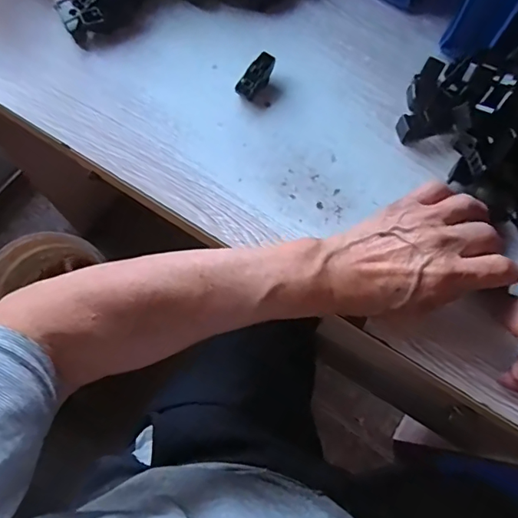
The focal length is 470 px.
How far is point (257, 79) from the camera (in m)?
0.431
